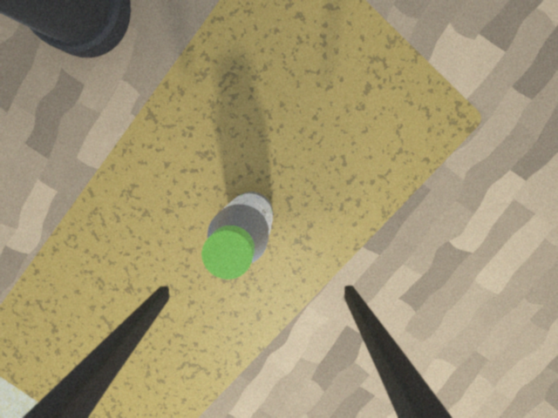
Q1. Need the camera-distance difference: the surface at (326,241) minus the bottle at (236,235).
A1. About 12.8 cm further away.

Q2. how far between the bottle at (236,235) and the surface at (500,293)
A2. 29.8 cm

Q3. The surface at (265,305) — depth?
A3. It's 30.9 cm away.

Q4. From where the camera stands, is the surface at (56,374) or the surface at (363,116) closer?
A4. The surface at (363,116) is in front.

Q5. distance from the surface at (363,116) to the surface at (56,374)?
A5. Approximately 44.0 cm.

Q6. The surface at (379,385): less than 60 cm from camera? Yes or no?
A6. Yes

